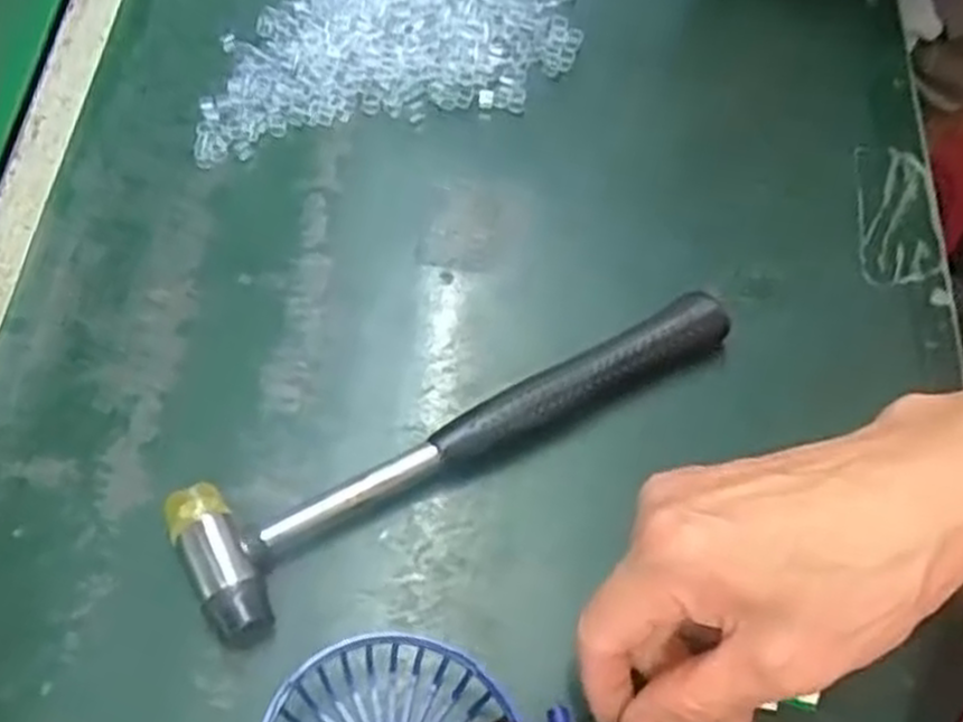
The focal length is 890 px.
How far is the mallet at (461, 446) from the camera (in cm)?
35.5
